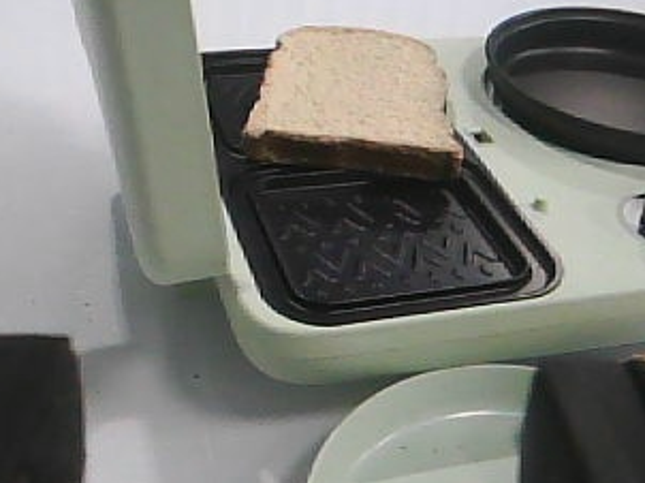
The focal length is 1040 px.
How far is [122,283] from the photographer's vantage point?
52.2 cm

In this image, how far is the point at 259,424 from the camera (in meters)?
0.453

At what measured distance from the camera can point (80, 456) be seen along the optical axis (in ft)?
0.364

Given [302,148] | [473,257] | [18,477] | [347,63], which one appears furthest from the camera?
[347,63]

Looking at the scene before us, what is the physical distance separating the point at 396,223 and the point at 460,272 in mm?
43

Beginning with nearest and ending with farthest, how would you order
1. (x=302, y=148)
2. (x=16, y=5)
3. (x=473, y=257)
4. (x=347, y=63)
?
(x=473, y=257)
(x=302, y=148)
(x=347, y=63)
(x=16, y=5)

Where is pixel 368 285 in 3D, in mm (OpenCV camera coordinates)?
(20, 19, 450)

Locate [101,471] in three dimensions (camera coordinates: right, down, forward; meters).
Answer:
(-0.089, 0.092, 0.427)

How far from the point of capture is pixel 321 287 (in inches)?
17.48

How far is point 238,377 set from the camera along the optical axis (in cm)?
47.3

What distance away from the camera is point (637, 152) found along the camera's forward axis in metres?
0.535

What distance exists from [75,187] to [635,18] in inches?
14.20

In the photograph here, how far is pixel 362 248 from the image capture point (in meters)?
0.470

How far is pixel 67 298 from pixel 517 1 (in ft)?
1.687

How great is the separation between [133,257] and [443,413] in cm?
18.3

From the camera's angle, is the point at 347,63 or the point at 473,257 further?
the point at 347,63

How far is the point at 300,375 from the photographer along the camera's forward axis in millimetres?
430

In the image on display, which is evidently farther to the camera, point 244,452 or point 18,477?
point 244,452

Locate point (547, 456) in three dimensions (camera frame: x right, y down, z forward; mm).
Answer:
(22, 21, 105)

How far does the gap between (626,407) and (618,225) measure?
40.9 centimetres

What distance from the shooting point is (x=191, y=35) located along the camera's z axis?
0.320m

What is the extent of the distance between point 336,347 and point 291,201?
96 millimetres

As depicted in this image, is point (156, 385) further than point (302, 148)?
No
